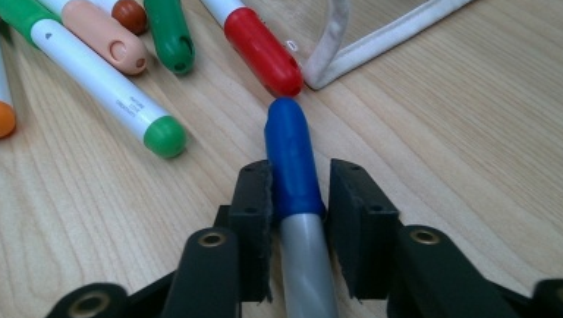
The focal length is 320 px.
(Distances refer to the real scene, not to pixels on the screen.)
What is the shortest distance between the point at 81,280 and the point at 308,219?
0.252 ft

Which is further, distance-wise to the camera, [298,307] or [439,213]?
[439,213]

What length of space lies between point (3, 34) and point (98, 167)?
0.100 metres

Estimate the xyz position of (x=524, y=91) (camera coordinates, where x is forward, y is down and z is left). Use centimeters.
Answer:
(14.0, -2.9, -10.5)

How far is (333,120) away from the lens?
0.431 ft

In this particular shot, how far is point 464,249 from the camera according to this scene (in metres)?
0.107

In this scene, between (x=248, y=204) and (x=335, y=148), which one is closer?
(x=248, y=204)

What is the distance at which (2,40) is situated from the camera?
5.99 inches

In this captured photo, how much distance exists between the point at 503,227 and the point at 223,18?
0.463 feet

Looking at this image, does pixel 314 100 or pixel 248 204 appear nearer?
pixel 248 204

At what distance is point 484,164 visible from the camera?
123mm

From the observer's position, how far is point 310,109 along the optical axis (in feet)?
0.441

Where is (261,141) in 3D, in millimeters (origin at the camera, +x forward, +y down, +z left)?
(126, -7, 8)

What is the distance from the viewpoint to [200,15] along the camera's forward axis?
0.532 ft

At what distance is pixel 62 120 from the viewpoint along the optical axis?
130mm

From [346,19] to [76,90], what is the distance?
117mm

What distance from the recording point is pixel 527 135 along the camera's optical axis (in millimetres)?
129

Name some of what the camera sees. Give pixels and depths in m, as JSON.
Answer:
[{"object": "blue-capped marker", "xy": [291, 164], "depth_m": 0.094}, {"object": "red-capped marker", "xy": [260, 50], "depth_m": 0.134}]
